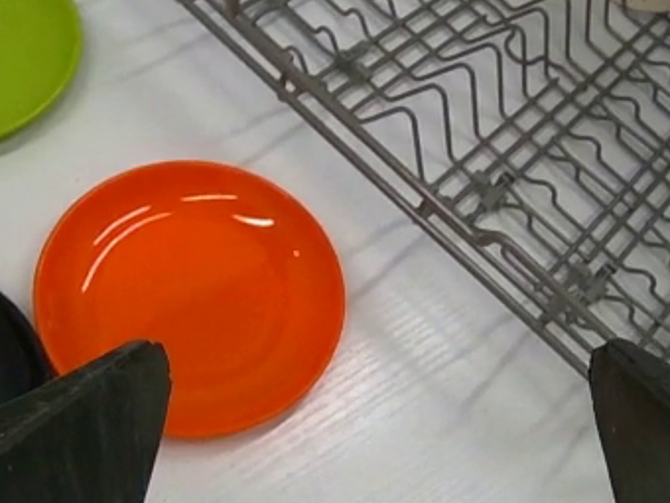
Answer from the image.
(1) Is the rack seen at (643,176) neither right of the centre nor in the exact middle of the photo?
Solution: No.
(2) To keep the part of the orange plate seen at (188,255) in the shot while discarding one half, left or right, which half goes?
Solution: Right.
(3) From the middle of the image, which direction, left or right, should a sideways sweep go so that it meets the orange plate seen at (188,255) on its way to the border?
Solution: Left.
